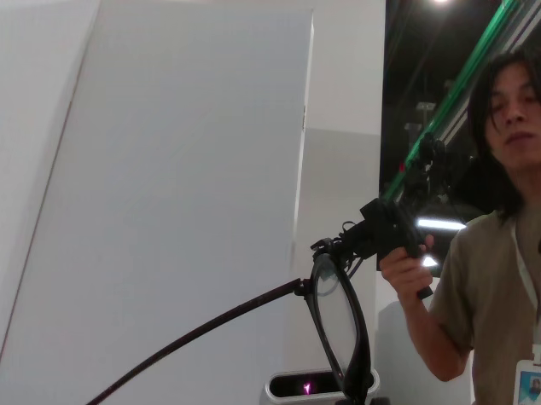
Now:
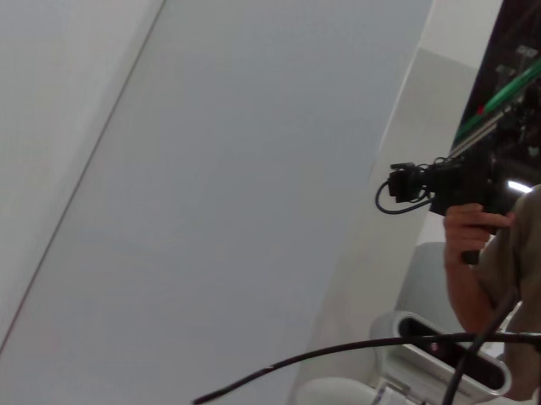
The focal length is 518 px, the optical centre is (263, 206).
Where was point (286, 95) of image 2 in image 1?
[194, 207]
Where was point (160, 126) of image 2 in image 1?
[77, 268]
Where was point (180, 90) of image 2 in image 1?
[90, 228]
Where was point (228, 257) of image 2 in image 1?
[173, 383]
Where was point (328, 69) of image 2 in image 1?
[228, 174]
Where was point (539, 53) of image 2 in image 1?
[437, 105]
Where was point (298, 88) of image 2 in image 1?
[204, 197]
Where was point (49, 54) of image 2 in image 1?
out of view
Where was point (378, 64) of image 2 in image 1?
[272, 158]
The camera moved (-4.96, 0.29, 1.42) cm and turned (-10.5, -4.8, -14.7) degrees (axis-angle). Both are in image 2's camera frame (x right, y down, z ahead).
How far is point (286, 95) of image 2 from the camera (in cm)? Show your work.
Same point in image 1: (194, 207)
Lens distortion: small
Corrected for the turn = (194, 207) rotated by (10.5, 4.8, 14.7) degrees = (251, 100)
Shift in x = 251 - 286 = -35 px
Pixels from centre = 251 - 263 = -12 px
Depth = (focal length * move right - pixels from centre * move ahead) / shift = (518 * (-4.96) - (-12) * 1.42) / (-35) = (-2569.28 - (-17.04)) / (-35) = -2552.24 / (-35) = 72.9 cm
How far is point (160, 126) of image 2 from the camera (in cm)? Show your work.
Same point in image 1: (77, 268)
Lens distortion: small
Corrected for the turn = (77, 268) rotated by (10.5, 4.8, 14.7) degrees = (127, 131)
Shift in x = 127 - 160 = -33 px
Pixels from centre = 127 - 263 = -136 px
Depth = (focal length * move right - pixels from centre * move ahead) / shift = (518 * (-4.96) - (-136) * 1.42) / (-33) = (-2569.28 - (-193.12)) / (-33) = -2376.16 / (-33) = 72.0 cm
